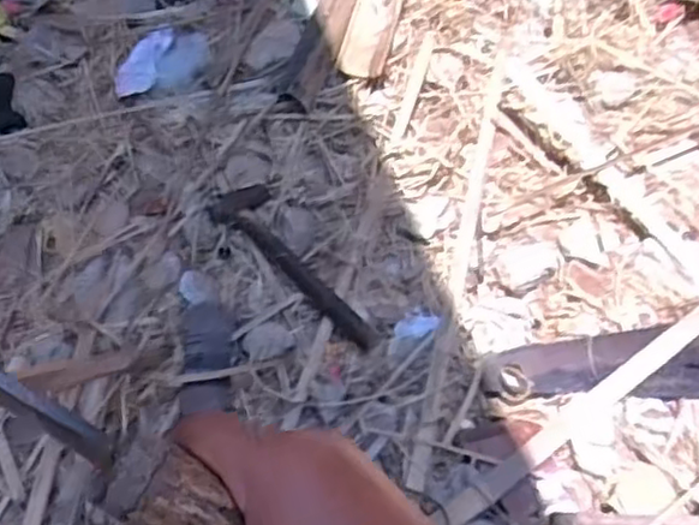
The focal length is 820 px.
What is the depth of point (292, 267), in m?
0.82
